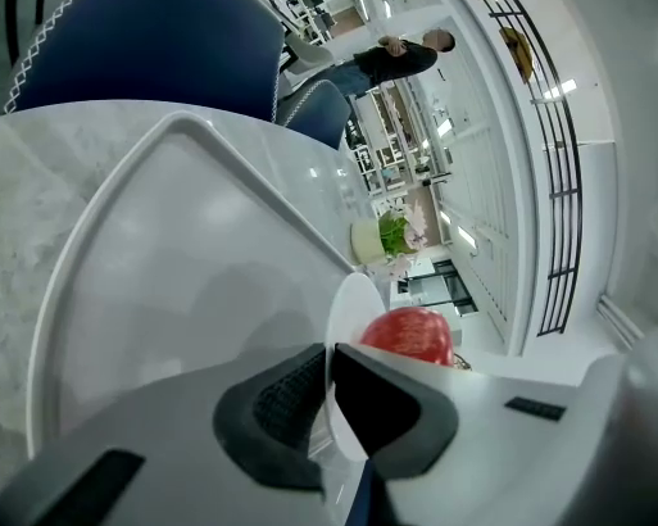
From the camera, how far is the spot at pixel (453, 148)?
352.3 centimetres from the camera.
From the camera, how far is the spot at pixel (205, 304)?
12.6 centimetres from the camera.
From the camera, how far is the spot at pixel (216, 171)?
14.6 centimetres from the camera.
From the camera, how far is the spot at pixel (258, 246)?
18.5 centimetres from the camera.
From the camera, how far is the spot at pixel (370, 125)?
202.1 centimetres from the camera.
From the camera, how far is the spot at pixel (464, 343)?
344.4 centimetres from the camera.
